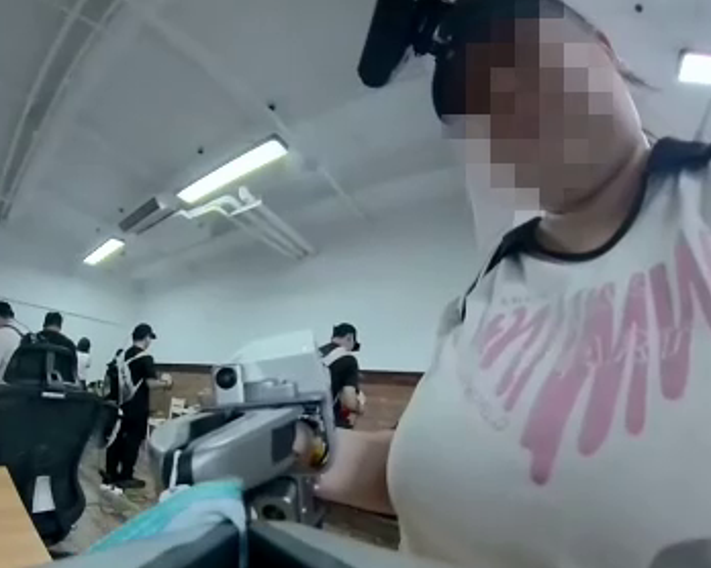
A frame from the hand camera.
**I'd like the distance from the camera to the surface at [299, 180].**
roughly 3.19 metres

**How much distance separates the camera from the surface at [372, 170]?**
roughly 3.12 metres

**Find the depth of the surface at [27, 219].**
roughly 3.09 metres

**Compute the depth of the surface at [405, 293] in camera coordinates.**
roughly 3.13 metres

